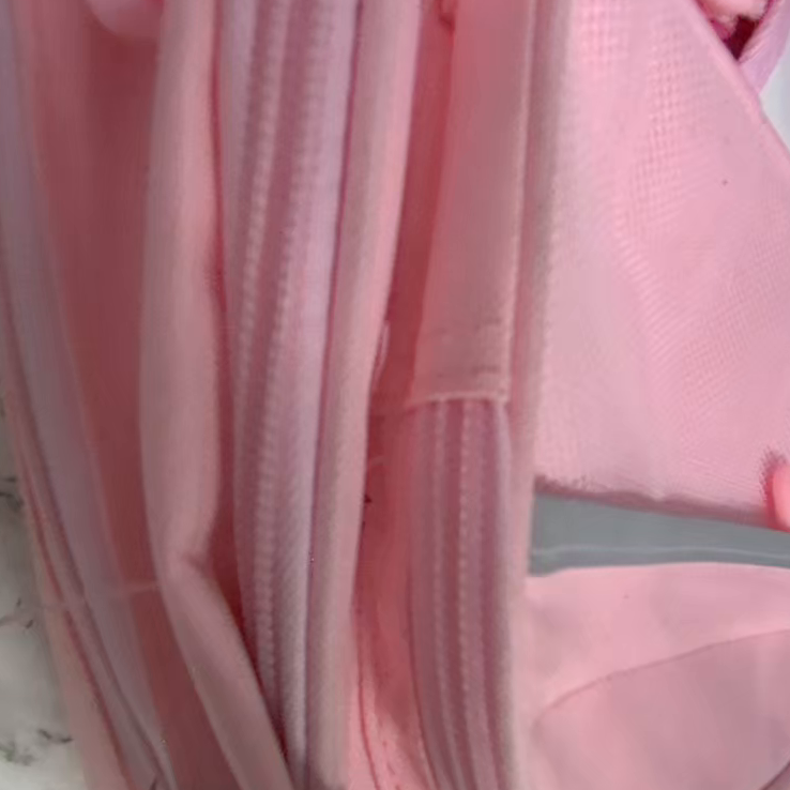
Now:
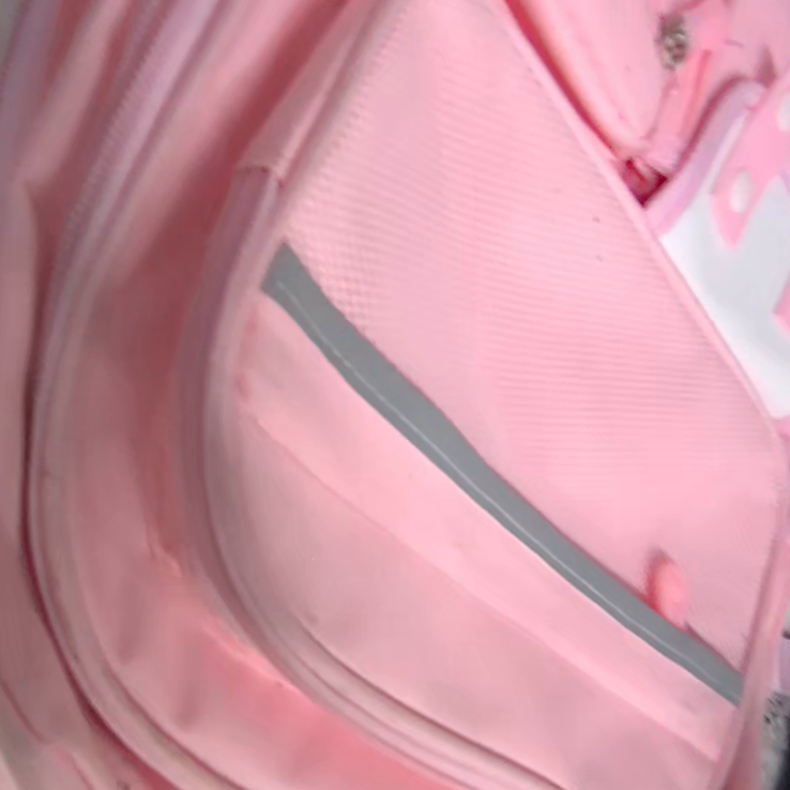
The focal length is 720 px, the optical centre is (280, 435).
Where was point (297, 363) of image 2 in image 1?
moved
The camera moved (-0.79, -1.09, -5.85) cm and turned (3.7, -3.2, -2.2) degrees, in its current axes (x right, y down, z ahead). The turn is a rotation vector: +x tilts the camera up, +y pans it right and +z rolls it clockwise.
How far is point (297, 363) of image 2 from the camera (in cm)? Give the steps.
Same point in image 1: it moved, so can't triangulate
Depth ≈ 12.6 cm
